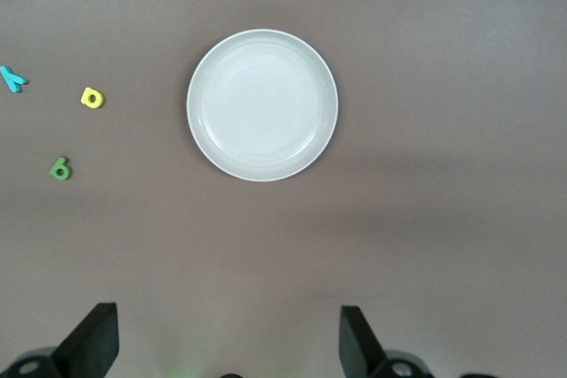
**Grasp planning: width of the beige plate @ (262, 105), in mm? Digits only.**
199

